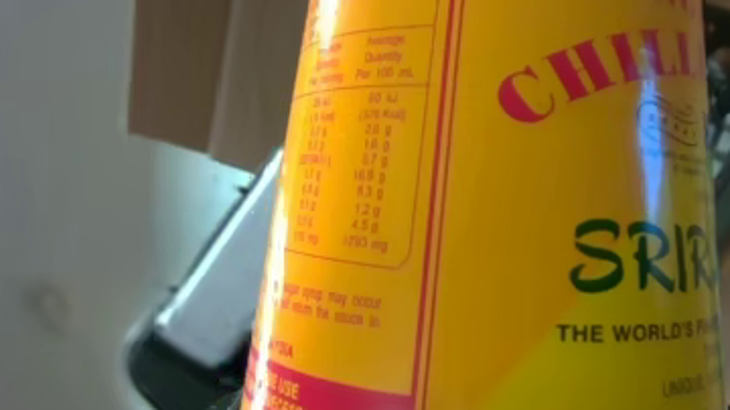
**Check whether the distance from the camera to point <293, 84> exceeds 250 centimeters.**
No.

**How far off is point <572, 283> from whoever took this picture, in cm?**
6.3

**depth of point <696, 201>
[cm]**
7.2

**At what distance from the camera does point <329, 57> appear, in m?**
0.078

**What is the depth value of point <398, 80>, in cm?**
7.1

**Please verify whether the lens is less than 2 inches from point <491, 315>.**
No.

